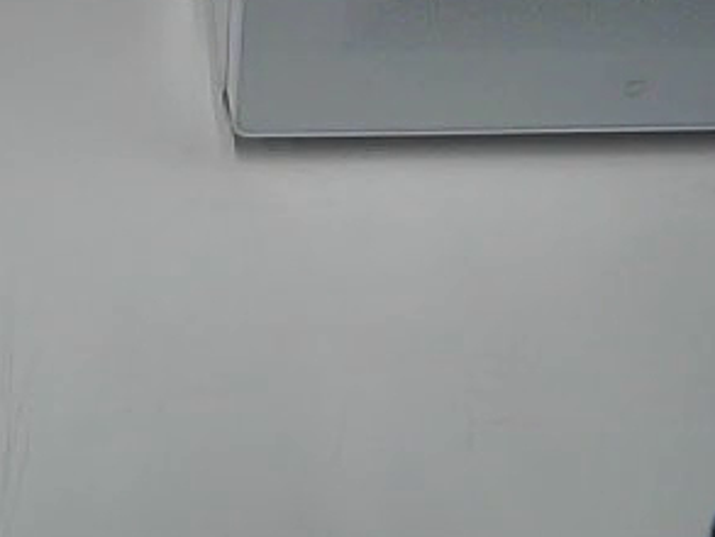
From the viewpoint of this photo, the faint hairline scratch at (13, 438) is 42 cm away.
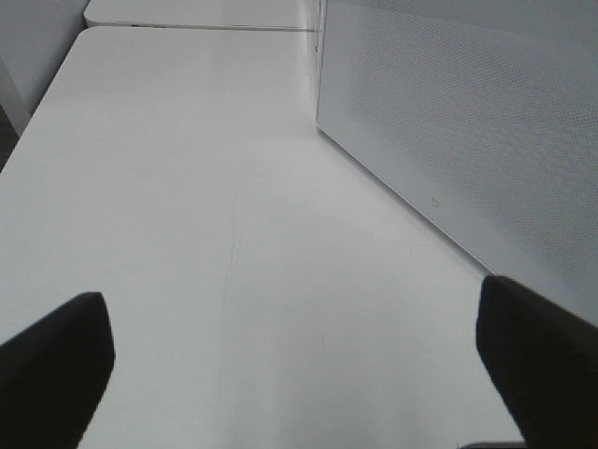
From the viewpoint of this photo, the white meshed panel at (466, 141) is 37 cm away.
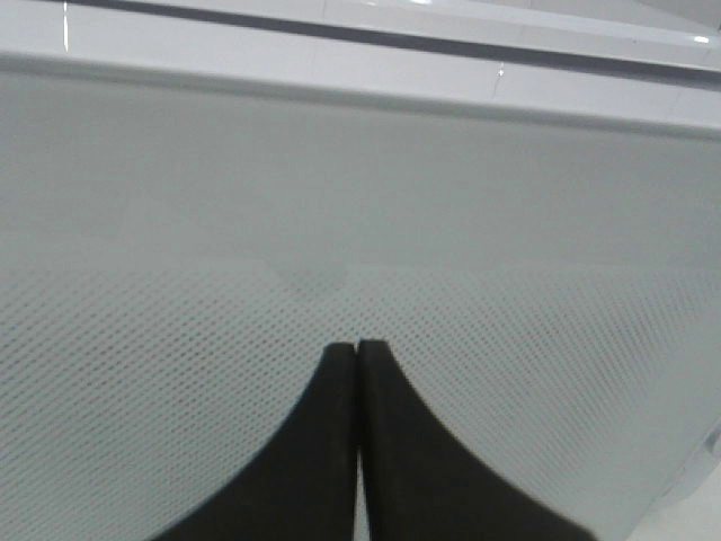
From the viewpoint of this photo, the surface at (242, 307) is 17 cm away.
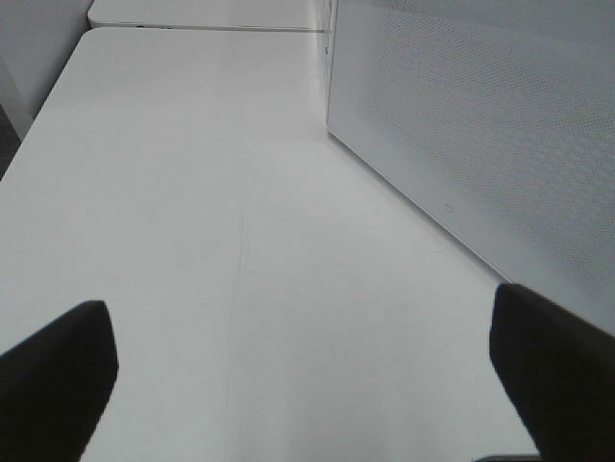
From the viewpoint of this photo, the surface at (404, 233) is 46 cm away.
